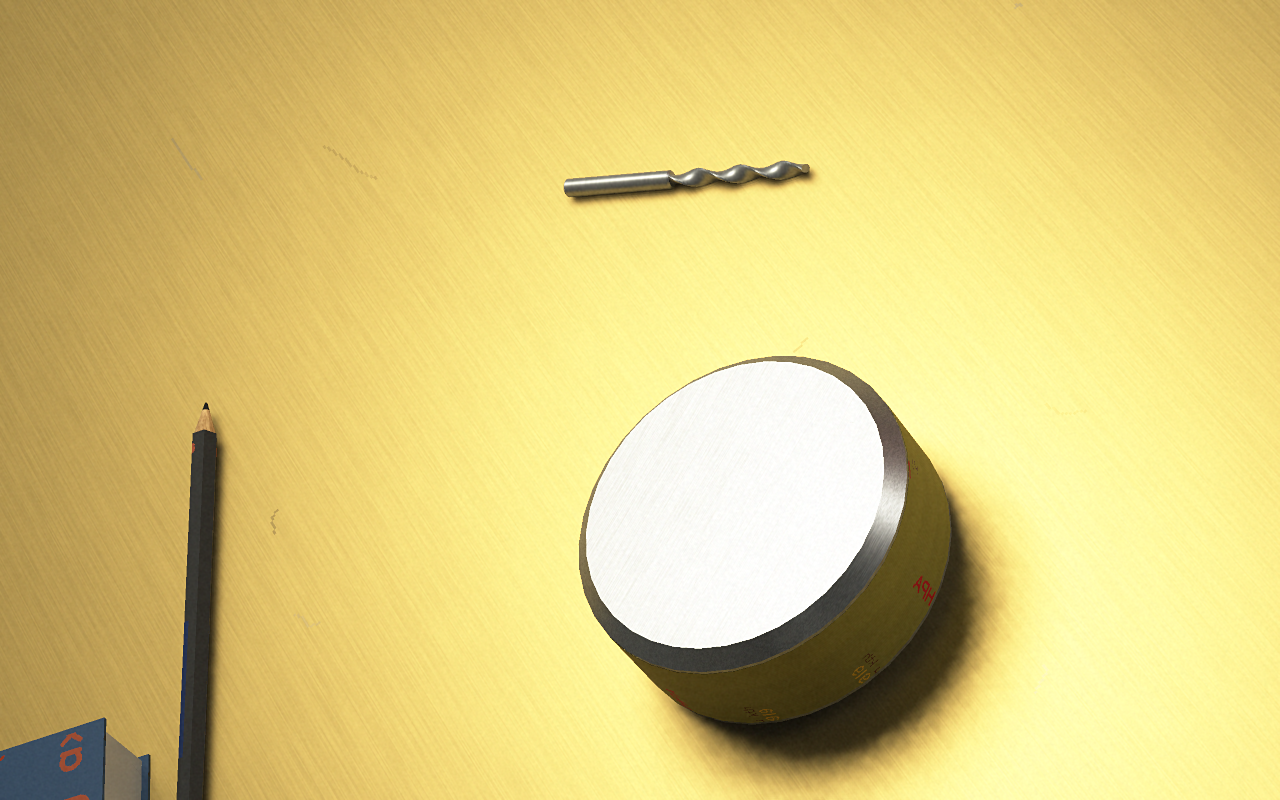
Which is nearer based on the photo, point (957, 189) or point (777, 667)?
point (777, 667)

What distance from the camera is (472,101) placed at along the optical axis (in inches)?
41.87

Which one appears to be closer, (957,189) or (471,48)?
(957,189)

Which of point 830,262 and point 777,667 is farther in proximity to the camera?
point 830,262

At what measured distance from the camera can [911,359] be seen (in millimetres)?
947

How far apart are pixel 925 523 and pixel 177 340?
0.263 meters

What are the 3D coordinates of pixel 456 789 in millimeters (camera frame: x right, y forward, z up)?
(-45, 941, -95)

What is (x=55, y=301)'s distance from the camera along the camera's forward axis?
1.098 metres

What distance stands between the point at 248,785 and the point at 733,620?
155 mm

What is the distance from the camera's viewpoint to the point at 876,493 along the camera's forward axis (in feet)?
2.905

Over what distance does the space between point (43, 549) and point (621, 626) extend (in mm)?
217

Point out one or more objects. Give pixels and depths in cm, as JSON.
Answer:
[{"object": "can", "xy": [765, 540], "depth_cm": 89.3}]

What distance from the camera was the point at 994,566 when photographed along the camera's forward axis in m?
0.904

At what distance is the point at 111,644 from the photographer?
1.018 m

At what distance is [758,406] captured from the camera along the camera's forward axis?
91.5 centimetres

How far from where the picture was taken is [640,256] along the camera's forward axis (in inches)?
39.58

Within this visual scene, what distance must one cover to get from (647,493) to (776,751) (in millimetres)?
68

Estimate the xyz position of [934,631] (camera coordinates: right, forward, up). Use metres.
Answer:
(0.069, 0.902, -0.054)
